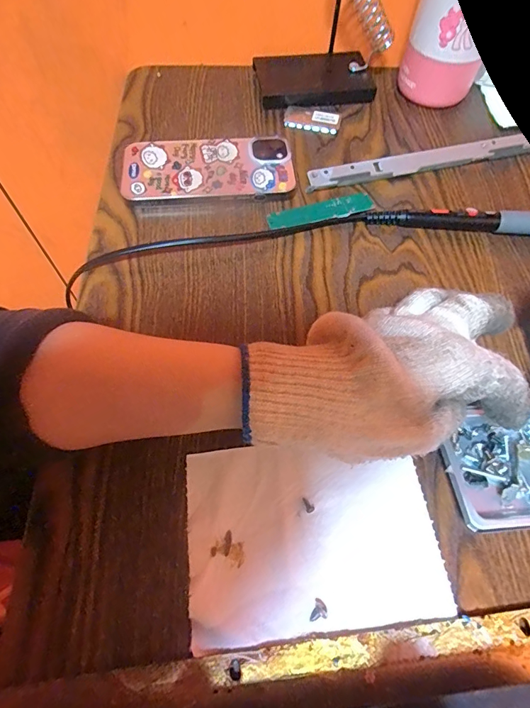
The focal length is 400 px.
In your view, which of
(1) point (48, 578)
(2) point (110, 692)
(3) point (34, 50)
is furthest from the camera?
(3) point (34, 50)

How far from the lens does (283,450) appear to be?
0.237m

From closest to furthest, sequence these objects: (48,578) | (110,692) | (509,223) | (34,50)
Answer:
1. (110,692)
2. (48,578)
3. (509,223)
4. (34,50)

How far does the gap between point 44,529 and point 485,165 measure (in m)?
0.437

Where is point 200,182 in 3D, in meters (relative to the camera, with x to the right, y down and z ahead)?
(-0.053, -0.141, 0.328)

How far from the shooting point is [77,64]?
0.442 m

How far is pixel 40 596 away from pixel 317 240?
288mm

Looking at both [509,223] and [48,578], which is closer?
[48,578]

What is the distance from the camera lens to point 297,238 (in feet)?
1.037

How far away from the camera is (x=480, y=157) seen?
0.351 metres

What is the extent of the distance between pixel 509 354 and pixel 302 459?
0.164 m

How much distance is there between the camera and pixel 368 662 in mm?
190

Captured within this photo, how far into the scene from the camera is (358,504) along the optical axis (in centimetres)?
22.6

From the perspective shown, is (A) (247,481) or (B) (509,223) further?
(B) (509,223)

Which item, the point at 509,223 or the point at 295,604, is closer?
the point at 295,604

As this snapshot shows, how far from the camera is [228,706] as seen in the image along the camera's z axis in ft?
0.599

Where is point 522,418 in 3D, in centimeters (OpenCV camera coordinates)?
(14.0, 3.5, 21.6)

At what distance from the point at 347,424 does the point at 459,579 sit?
11.9 cm

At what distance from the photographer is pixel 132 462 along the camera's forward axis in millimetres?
235

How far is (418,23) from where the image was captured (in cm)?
34.7

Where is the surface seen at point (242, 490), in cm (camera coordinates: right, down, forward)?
(-1.3, 7.8, 22.8)

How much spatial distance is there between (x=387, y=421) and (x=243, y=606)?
0.122 m
